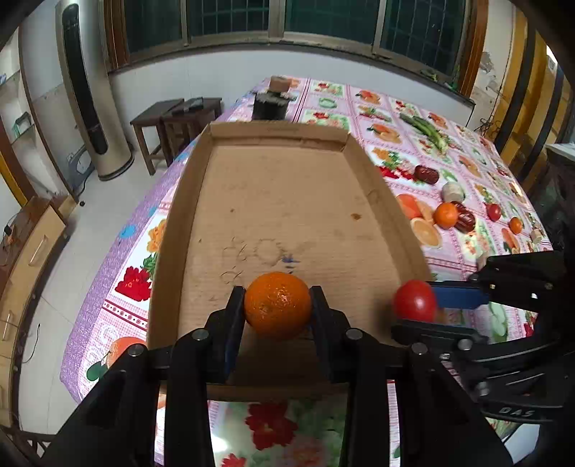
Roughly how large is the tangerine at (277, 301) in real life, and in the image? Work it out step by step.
Physical size ≈ 3.6 cm
Edges: (274, 271), (281, 340)
Apparent size = √((281 − 274)² + (340 − 271)²) = 69 px
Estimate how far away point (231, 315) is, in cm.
9.3
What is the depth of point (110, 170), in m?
1.43
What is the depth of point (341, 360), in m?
0.07
